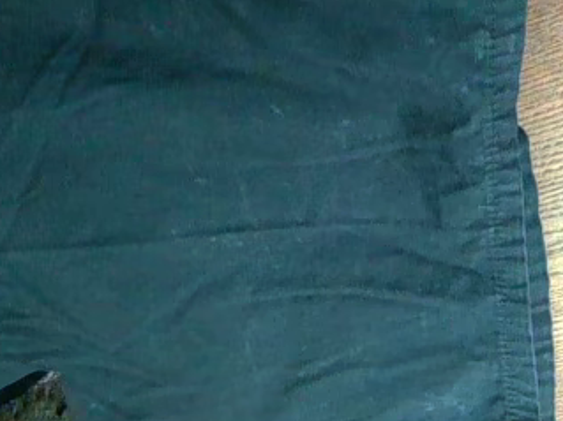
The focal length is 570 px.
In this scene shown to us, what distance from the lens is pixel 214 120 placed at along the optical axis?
0.723 ft

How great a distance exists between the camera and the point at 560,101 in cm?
18.9

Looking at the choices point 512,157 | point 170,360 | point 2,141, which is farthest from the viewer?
point 170,360

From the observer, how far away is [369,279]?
0.233 metres

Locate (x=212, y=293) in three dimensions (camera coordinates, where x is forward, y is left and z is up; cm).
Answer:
(25.3, 2.9, -3.6)

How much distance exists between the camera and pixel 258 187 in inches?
8.95

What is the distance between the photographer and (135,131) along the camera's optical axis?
23.0cm

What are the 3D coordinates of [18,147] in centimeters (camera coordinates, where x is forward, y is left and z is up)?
(24.4, 10.7, 2.6)

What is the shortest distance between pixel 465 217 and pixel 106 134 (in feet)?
0.472

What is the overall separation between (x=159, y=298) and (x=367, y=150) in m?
0.116

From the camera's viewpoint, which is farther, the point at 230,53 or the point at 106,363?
the point at 106,363

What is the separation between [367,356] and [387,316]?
0.023m

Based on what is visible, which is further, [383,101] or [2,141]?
[2,141]

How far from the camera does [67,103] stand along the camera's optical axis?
230 millimetres

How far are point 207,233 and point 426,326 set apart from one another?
3.89 inches

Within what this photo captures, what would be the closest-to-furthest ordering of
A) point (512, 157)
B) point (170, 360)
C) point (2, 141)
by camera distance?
point (512, 157)
point (2, 141)
point (170, 360)

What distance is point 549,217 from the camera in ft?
0.676

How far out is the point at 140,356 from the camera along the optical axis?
0.905ft

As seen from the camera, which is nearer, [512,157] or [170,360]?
[512,157]

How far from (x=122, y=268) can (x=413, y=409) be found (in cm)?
14.3

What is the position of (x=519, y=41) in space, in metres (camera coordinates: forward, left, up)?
(0.184, -0.080, 0.057)

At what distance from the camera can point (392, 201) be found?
218mm

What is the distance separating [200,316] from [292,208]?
0.228ft
